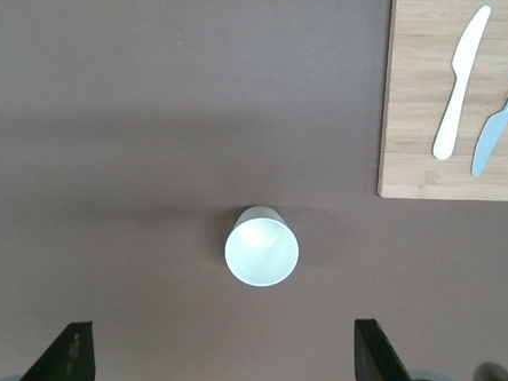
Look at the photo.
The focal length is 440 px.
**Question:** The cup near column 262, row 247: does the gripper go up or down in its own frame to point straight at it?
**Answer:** Down

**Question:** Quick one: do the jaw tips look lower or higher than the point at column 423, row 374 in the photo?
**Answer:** Higher

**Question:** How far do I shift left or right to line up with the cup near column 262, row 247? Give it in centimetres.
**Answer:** 2.5 centimetres to the right

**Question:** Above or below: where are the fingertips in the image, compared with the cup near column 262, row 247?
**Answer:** Below

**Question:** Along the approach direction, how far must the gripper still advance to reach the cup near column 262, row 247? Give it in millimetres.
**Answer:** Around 363 millimetres

